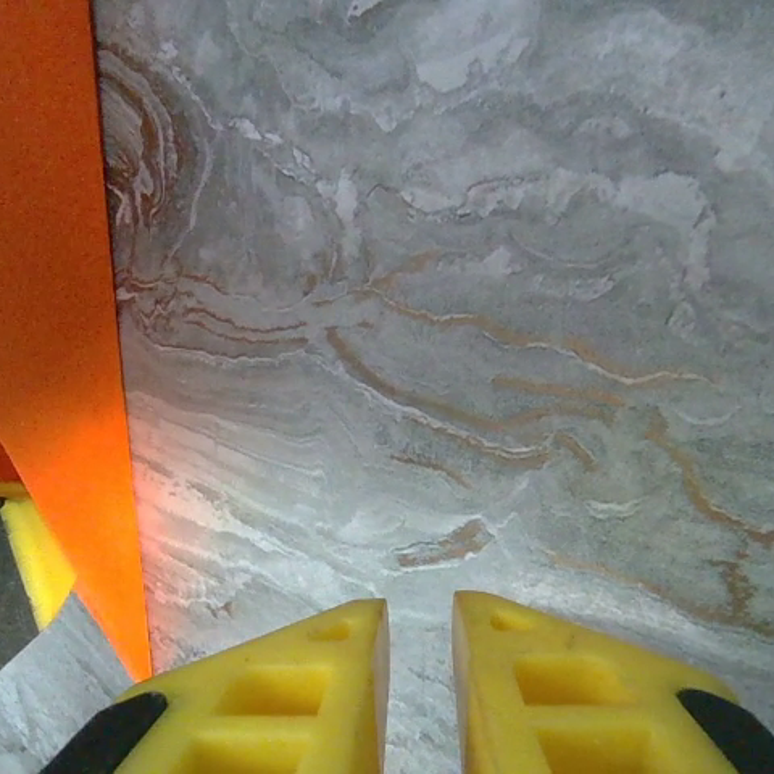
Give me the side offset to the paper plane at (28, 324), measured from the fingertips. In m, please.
0.098 m to the left
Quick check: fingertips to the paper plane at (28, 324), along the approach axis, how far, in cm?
8.0 cm
